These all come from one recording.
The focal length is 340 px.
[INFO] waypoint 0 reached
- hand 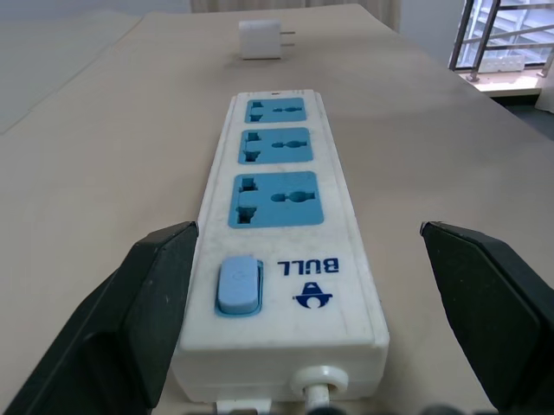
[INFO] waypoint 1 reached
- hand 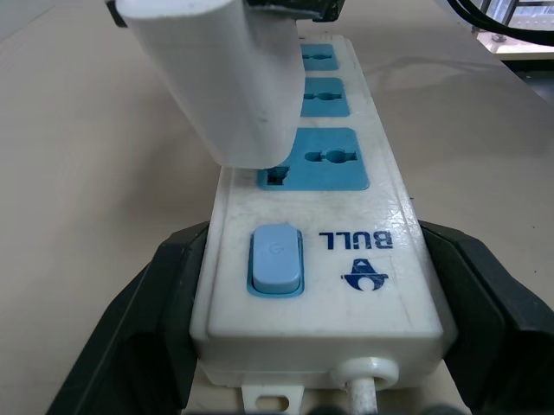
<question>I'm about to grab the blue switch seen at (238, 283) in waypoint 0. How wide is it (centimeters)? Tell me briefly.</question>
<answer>1.3cm, roughly.</answer>
